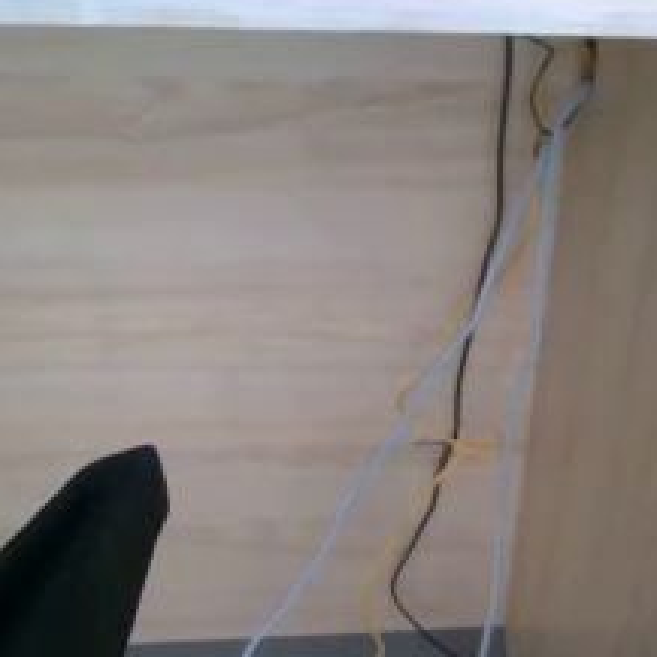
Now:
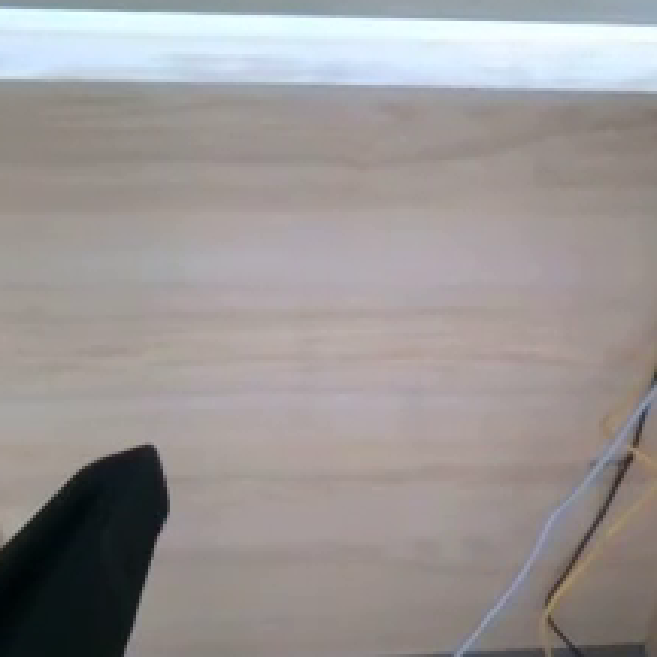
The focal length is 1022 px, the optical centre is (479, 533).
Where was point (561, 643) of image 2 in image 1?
[407, 626]
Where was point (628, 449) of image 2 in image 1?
[448, 429]
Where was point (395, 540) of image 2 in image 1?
[228, 519]
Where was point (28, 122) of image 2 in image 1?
out of view
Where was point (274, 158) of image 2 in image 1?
[38, 133]
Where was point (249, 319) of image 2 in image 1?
[42, 295]
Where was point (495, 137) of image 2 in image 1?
[259, 111]
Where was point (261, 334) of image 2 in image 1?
[57, 310]
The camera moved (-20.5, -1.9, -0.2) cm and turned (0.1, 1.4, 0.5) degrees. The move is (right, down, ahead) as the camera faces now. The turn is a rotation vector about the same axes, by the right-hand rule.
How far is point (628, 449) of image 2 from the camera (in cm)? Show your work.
Match in image 1: (448, 429)
Lens distortion: small
With the camera's turn undone = (448, 429) rotated by (-0.1, -1.4, -0.5) degrees = (422, 431)
Parallax in x = 422 - 628 = -206 px
Pixels from centre = 422 - 479 = -57 px
Depth = (focal length * move right - pixels from centre * move ahead) / parallax = (1022 * (-20.5) - (-57) * (-0.2)) / (-206) = (-20951 - 11.4) / (-206) = -20962.4 / (-206) = 101.8 cm
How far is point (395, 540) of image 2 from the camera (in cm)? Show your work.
Match in image 1: (228, 519)
Lens distortion: small
With the camera's turn undone = (228, 519) rotated by (-0.1, -1.4, -0.5) degrees = (201, 523)
Parallax in x = 201 - 395 = -194 px
Pixels from centre = 201 - 479 = -278 px
Depth = (focal length * move right - pixels from centre * move ahead) / parallax = (1022 * (-20.5) - (-278) * (-0.2)) / (-194) = (-20951 - 55.6) / (-194) = -21006.6 / (-194) = 108.3 cm
